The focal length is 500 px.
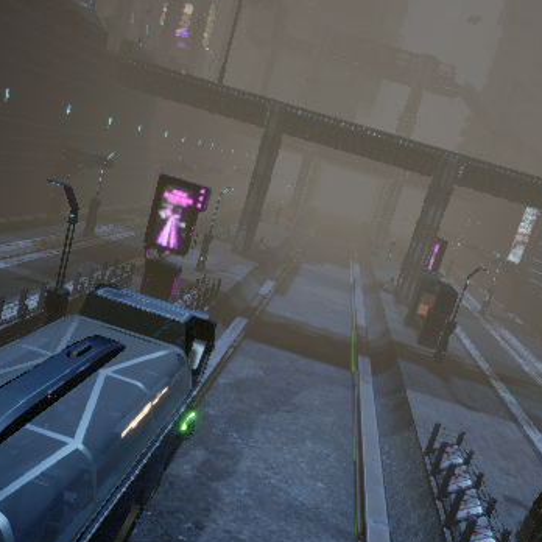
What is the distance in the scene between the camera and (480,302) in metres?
50.6

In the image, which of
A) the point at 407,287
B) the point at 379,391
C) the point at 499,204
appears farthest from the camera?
the point at 499,204

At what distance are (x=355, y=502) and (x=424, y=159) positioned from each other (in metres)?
27.3

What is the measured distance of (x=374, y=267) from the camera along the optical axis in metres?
53.9

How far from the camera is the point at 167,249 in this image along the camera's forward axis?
883 inches

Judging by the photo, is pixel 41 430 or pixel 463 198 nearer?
pixel 41 430

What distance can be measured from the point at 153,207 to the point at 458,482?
627 inches

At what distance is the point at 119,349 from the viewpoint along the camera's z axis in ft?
27.6

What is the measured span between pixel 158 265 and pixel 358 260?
4249 cm

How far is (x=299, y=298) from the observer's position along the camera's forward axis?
36.7 meters

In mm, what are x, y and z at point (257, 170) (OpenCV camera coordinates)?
(-937, -7794, 38423)

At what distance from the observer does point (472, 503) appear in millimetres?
13591

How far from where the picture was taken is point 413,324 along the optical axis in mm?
32748

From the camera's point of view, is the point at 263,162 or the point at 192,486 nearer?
the point at 192,486

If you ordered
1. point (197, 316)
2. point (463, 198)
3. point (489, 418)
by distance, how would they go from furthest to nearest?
point (463, 198)
point (489, 418)
point (197, 316)

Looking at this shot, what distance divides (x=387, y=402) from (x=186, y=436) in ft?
45.1

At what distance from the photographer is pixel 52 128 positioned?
33.0m

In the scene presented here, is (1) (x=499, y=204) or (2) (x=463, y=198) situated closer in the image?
(1) (x=499, y=204)

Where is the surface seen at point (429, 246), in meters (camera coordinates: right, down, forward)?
(12.13, -1.88, 37.42)

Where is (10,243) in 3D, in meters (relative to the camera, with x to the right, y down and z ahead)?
(-13.54, -1.46, 26.74)

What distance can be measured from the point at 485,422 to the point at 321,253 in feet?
132

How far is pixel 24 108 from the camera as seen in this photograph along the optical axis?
3018 centimetres

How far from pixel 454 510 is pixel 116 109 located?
37.9 meters
